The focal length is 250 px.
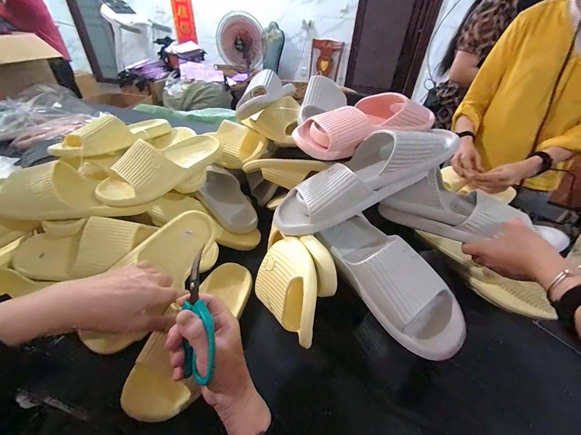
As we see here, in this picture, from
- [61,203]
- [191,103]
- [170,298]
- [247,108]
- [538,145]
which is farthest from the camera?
[191,103]

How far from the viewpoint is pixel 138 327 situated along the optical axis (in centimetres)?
31.5

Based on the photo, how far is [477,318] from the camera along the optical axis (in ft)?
1.643

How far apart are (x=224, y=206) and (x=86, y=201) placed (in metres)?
0.250

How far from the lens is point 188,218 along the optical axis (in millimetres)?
450

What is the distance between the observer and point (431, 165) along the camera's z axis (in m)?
0.419

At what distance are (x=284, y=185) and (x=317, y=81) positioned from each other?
237 mm

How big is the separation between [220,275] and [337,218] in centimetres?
24.0

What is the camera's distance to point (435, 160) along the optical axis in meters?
0.412

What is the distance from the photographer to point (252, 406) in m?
0.273

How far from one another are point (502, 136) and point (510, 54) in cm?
25.8

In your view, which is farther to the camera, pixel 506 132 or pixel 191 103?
pixel 191 103

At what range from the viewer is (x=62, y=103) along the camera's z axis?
0.951 metres

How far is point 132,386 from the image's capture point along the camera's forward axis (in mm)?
330

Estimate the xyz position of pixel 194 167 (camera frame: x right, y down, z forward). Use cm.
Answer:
(-19.8, -10.4, 52.9)

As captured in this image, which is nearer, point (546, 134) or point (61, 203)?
point (61, 203)

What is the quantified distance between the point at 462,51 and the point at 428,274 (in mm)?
1462

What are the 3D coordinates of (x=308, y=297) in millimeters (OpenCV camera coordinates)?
(22, 96, 304)

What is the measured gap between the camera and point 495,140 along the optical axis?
0.870 metres

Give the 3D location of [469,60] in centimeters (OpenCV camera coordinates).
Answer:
(91.1, -80.2, 129.9)

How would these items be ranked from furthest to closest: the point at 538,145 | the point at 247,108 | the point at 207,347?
1. the point at 538,145
2. the point at 247,108
3. the point at 207,347

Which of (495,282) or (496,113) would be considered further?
(496,113)

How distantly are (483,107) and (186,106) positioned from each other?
97.82 inches
